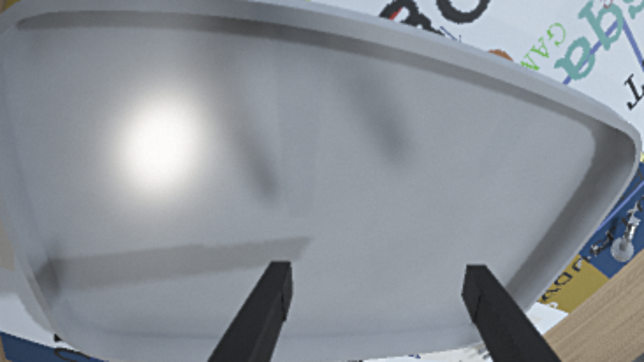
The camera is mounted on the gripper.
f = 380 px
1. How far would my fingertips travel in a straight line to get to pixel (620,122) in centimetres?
About 13.2 centimeters.
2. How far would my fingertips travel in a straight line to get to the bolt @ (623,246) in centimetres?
About 22.1 centimeters.
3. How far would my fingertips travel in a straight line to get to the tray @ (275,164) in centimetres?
About 5.8 centimeters.
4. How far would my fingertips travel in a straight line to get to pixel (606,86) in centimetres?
About 14.3 centimeters.
